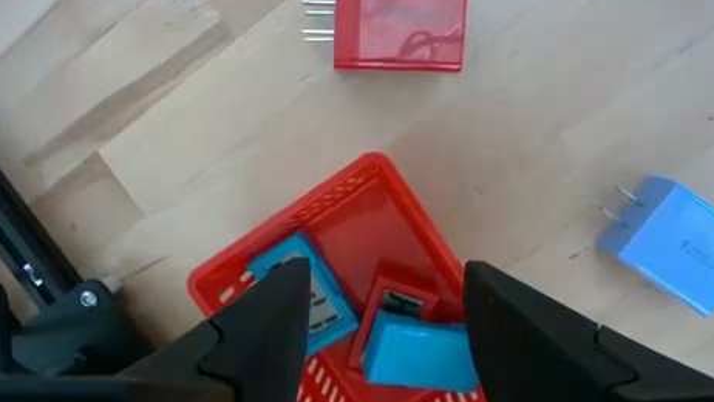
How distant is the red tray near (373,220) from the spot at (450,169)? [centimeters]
5.0 centimeters
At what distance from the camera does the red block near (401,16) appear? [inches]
8.2 inches
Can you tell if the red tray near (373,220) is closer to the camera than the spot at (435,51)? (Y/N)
N
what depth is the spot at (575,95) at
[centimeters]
26.1 centimeters
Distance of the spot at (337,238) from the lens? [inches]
11.0 inches
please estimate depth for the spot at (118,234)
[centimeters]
29.2 centimeters
